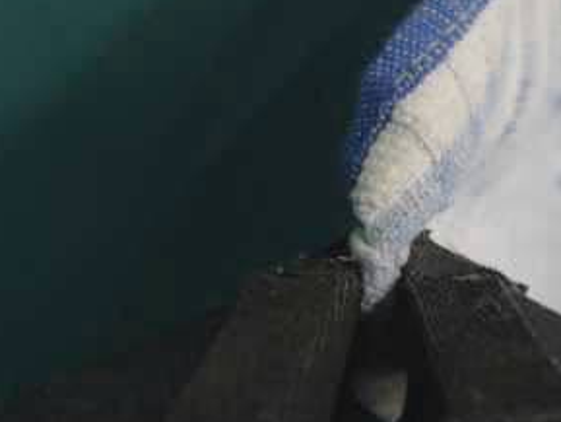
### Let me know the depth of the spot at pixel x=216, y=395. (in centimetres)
Approx. 10.1 centimetres

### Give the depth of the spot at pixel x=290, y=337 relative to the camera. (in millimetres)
Approx. 116 millimetres

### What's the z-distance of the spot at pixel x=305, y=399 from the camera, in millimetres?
Approx. 103 millimetres

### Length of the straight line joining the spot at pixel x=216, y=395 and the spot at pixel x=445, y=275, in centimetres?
Approx. 4.4 centimetres

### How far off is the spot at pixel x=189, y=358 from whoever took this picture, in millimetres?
Approx. 110 millimetres

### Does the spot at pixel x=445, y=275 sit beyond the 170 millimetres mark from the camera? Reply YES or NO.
NO

